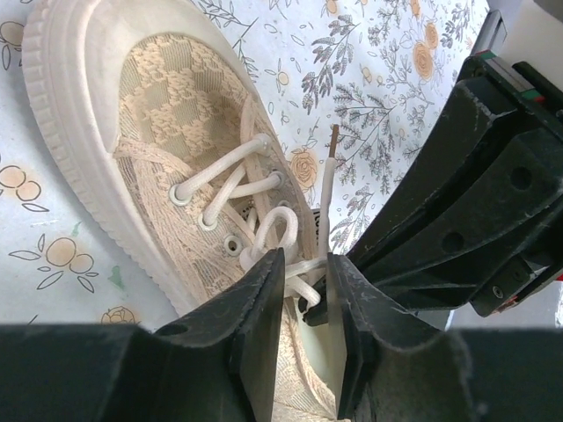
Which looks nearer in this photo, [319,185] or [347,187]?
[319,185]

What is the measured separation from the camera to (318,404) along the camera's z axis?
171mm

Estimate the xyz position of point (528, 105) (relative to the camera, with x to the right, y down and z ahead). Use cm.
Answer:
(7.9, -3.4, 11.5)

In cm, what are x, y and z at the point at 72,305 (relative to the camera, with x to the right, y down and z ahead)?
(-9.4, 4.3, 17.8)

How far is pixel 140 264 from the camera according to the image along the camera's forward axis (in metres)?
0.183

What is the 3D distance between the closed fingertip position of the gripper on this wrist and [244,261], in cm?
3.2

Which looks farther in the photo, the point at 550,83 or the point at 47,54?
the point at 47,54

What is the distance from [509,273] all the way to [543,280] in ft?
0.045

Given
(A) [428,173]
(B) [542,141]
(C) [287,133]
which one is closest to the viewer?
(B) [542,141]

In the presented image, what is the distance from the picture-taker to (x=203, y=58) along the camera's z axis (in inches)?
6.66

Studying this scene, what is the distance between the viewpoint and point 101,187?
0.154 m

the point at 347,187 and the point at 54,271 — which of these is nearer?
the point at 54,271

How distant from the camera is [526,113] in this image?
115mm

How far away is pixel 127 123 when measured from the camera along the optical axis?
15.0 cm

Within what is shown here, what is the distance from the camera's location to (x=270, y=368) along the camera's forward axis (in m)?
0.111

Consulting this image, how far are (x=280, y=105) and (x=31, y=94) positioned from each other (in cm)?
14.6

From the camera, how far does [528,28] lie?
0.119 meters

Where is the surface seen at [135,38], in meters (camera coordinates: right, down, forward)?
(-0.055, -0.066, 0.149)

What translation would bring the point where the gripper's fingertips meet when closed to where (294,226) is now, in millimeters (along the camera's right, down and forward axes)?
(-3, -13, 28)

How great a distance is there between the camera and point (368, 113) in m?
0.326

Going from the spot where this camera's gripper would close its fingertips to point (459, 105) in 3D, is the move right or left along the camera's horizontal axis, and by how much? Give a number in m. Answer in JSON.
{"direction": "right", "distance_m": 0.052}

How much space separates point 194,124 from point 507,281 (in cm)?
15.6

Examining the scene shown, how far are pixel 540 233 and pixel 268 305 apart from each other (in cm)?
10.6

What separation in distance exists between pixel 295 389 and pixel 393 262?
74 millimetres

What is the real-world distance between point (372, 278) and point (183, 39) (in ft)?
0.421

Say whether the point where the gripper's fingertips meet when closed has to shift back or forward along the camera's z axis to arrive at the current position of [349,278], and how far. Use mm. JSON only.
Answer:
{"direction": "back", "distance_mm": 37}

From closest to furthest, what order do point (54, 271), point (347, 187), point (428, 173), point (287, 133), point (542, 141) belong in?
1. point (542, 141)
2. point (428, 173)
3. point (54, 271)
4. point (287, 133)
5. point (347, 187)
